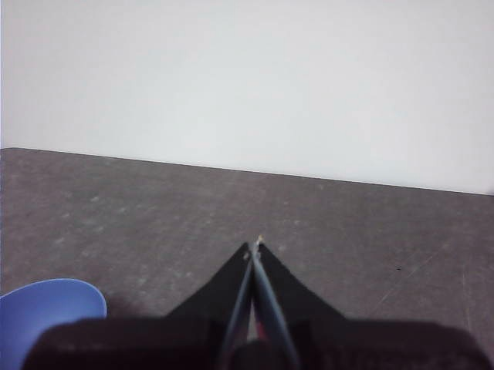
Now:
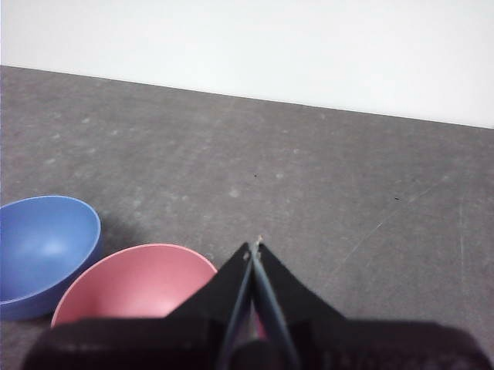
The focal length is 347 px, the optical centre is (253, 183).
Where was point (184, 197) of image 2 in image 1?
[188, 274]
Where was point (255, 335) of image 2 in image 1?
moved
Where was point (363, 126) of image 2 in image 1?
[360, 196]
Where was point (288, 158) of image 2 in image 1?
[289, 230]
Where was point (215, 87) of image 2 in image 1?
[218, 162]
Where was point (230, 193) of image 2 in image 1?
hidden
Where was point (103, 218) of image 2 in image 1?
[108, 298]
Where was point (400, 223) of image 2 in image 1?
[404, 295]
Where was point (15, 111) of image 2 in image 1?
[27, 191]
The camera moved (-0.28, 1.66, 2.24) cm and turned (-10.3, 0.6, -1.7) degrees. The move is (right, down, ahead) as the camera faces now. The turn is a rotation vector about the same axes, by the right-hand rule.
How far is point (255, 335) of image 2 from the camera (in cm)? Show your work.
In image 1: it moved, so can't triangulate
Estimated depth ≈ 13.2 cm
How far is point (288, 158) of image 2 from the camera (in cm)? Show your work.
In image 1: (289, 230)
Lens distortion: small
With the camera's turn undone = (289, 230) rotated by (10.3, -0.6, 1.7) degrees = (285, 168)
Parallax in y = 168 - 158 = 10 px
Pixels from centre = 168 - 183 = -15 px
Depth = (focal length * move down - pixels from centre * move ahead) / parallax = (347 * 1.66 - (-15) * 2.24) / 10 = (576.02 - (-33.6)) / 10 = 609.62 / 10 = 61.0 cm
